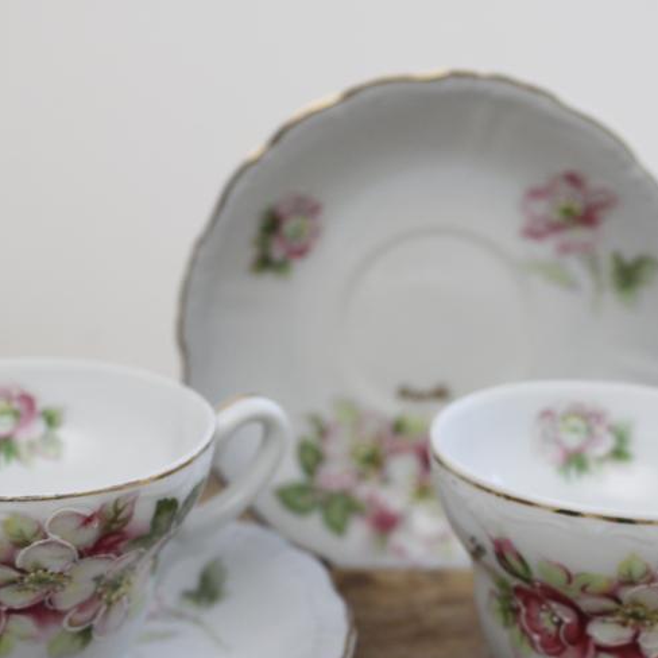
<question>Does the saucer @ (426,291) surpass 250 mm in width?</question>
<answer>No</answer>
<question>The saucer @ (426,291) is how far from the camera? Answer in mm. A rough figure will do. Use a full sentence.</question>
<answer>From where the picture was taken, the saucer @ (426,291) is about 459 mm away.</answer>
